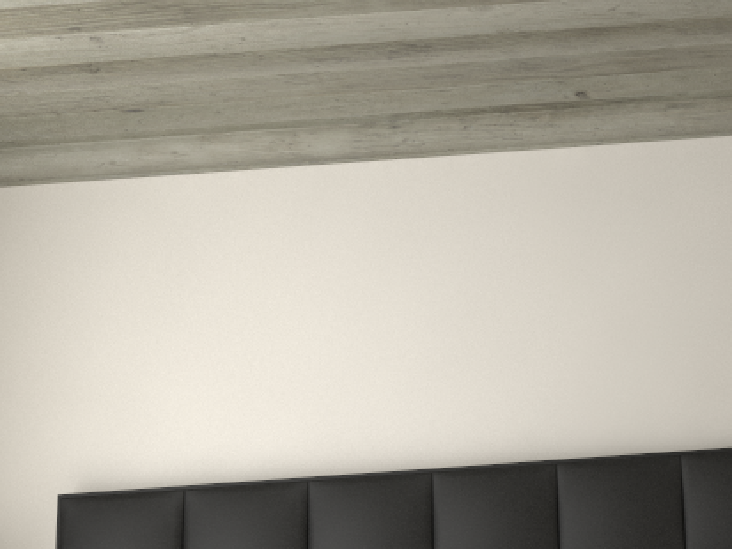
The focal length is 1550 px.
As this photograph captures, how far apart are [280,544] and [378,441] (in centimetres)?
45

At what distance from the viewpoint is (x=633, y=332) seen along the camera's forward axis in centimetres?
507

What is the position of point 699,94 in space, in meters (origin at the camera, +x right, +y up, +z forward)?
(1.06, 0.60, 5.02)

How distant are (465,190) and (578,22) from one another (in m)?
1.02

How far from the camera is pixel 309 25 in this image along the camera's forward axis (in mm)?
4536

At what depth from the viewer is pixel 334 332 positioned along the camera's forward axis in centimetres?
535

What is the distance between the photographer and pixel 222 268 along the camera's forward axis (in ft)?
18.1

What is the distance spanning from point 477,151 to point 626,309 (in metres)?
0.74

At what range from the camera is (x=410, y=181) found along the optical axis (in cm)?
539

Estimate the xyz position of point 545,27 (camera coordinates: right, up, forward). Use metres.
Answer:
(0.50, 0.71, 4.49)

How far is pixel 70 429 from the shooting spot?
5531 millimetres

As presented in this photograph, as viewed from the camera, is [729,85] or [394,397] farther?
[394,397]

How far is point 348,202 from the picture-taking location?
5435 millimetres

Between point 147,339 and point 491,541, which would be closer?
point 491,541

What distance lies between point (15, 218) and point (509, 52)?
76.1 inches

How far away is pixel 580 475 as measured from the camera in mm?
4915

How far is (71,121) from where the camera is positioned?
5.39 m

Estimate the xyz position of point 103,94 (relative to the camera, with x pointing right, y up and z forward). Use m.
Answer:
(-0.76, 0.54, 5.14)

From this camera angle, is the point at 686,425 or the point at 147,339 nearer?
the point at 686,425

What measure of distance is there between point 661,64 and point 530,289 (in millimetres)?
903

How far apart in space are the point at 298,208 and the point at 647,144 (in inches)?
46.9
